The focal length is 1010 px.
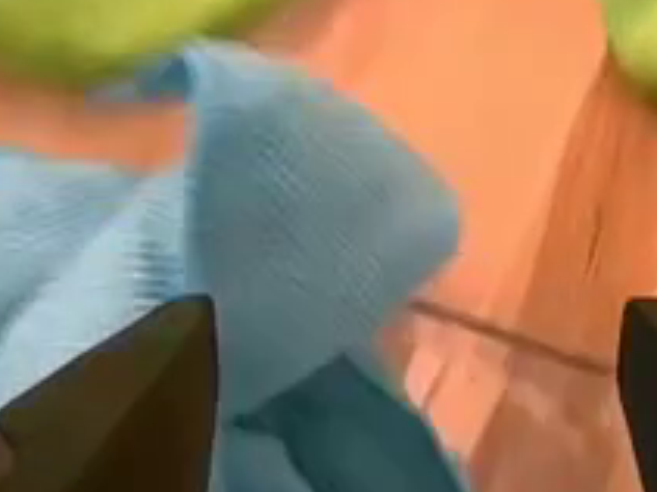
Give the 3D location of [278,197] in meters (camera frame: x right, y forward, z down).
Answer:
(-0.009, 0.175, -0.009)

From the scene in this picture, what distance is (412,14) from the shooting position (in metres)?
0.293

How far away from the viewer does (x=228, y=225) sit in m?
0.171

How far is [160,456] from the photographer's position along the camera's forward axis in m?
0.083

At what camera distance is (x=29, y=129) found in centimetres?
27.8

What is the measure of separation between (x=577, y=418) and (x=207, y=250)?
0.169 m

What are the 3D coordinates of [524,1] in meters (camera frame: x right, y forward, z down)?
(0.059, 0.298, -0.073)

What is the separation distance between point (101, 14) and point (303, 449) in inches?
5.00

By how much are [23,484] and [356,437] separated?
158 millimetres

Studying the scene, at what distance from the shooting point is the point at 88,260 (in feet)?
0.547

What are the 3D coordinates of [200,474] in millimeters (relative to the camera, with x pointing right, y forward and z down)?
(-12, 99, 22)

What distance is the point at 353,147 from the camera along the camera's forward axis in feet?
0.603

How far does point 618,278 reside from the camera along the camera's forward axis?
0.302 m

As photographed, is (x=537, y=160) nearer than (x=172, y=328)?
No

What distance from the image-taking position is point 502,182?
0.297m

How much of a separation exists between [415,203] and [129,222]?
0.194ft

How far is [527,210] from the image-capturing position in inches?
11.74

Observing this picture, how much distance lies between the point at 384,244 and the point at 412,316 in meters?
0.102

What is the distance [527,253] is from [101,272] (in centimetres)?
16.6
